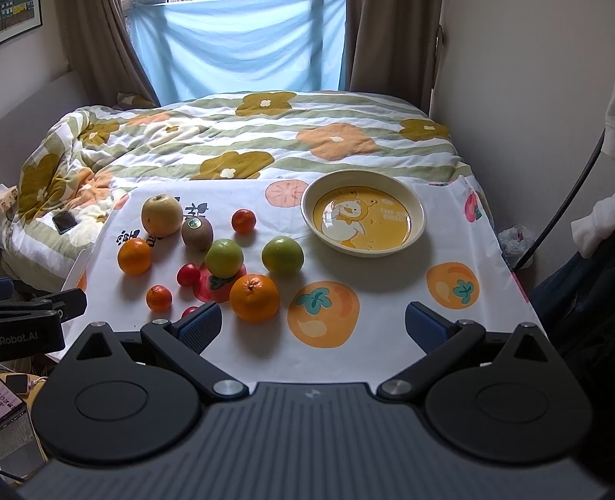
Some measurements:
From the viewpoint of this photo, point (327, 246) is 43.1 cm away.
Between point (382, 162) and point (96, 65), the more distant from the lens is point (96, 65).
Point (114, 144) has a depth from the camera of 101.1 cm.
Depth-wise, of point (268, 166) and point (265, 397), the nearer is point (265, 397).
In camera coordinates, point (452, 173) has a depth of 86.8 cm.
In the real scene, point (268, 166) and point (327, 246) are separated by 52.9 cm, point to point.
